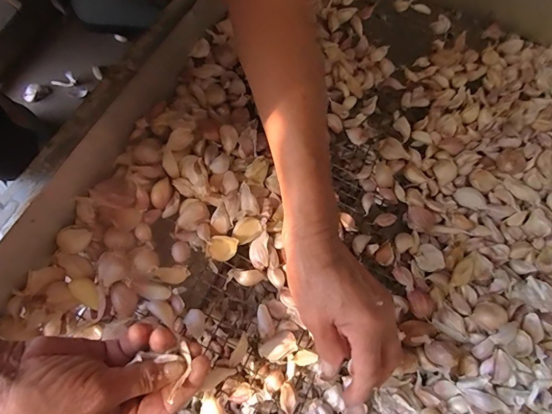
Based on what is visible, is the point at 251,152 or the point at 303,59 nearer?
the point at 303,59

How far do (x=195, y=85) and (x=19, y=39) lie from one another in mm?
311

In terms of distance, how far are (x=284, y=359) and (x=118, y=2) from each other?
50.2 cm

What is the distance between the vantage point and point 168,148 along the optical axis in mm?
382

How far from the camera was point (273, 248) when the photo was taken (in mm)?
371

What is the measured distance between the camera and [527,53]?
0.474 meters

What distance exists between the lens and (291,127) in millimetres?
277

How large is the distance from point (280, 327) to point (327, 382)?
0.067 meters

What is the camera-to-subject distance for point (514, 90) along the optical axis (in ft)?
1.525

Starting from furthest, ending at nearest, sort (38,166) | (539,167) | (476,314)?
(539,167), (476,314), (38,166)

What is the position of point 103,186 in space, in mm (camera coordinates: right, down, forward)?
(-168, -20, 358)

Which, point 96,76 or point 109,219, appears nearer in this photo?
point 109,219

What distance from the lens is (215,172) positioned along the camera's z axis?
37.9 centimetres

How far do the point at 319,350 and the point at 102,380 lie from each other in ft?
0.513

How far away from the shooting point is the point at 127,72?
35.1 cm

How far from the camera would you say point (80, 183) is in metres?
0.347

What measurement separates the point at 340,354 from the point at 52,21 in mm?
599

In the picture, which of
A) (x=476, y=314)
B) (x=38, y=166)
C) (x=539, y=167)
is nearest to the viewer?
(x=38, y=166)

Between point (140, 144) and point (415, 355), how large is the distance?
1.153ft

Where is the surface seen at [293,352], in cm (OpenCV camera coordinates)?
(1.7, 13.9, 34.9)

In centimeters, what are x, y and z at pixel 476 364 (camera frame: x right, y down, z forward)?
(19.0, 14.9, 34.0)

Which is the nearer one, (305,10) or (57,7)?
(305,10)

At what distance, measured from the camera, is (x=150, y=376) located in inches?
10.36
